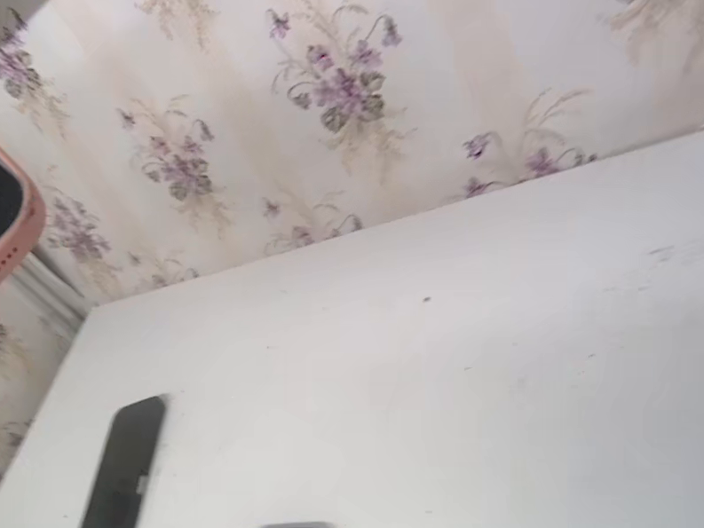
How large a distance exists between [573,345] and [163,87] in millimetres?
443

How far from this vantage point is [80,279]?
0.834 meters

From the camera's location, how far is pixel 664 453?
356 mm

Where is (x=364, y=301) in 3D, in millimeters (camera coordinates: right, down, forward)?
(6, 33, 552)

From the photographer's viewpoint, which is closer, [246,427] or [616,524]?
[616,524]

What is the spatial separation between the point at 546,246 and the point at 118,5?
43.4cm

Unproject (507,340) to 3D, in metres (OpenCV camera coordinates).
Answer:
(0.102, 0.053, 0.453)

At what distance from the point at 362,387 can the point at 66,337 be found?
1.909 ft

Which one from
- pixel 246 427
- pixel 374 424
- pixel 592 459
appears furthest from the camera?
pixel 246 427

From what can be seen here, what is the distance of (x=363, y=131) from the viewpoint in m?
0.598

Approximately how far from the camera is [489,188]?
0.601 meters

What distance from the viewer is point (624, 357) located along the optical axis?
404 mm

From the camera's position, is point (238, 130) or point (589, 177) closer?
point (589, 177)

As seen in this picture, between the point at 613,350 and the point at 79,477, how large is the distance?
0.511m

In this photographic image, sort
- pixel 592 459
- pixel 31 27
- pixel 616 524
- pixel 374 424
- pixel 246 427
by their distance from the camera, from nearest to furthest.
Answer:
1. pixel 616 524
2. pixel 592 459
3. pixel 374 424
4. pixel 246 427
5. pixel 31 27

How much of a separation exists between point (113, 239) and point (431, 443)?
1.731 feet

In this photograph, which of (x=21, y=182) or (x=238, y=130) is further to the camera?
(x=238, y=130)

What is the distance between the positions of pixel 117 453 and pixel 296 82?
0.387m

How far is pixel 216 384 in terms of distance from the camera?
1.892ft

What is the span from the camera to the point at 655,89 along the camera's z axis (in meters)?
0.527

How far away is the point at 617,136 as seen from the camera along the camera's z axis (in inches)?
21.75

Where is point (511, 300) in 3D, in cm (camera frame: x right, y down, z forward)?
(10.9, 2.8, 47.4)

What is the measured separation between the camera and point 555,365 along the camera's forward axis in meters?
0.421
